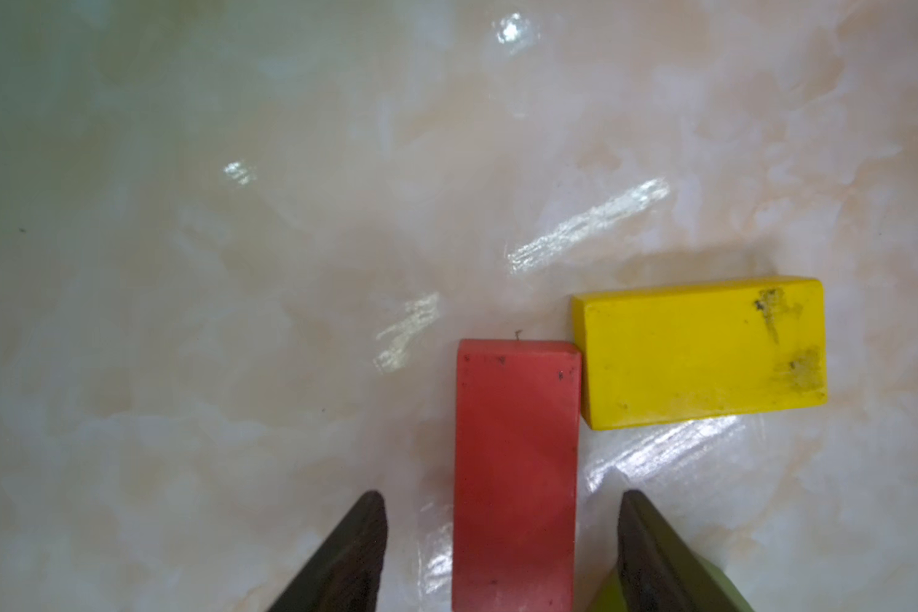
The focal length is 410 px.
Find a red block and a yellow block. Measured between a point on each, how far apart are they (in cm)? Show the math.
Red block: at (519, 382), depth ≈ 9.6 cm
Yellow block: at (712, 349), depth ≈ 9.9 cm
Offset in the image plane ≈ 4.7 cm
Depth offset = 9.9 - 9.6 = 0.3 cm
Distance = √(offset in the image plane² + depth offset²) = √(4.7² + 0.3²) = 4.7 cm
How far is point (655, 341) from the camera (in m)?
0.098
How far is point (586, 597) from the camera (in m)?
0.115
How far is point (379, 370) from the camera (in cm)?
10.9
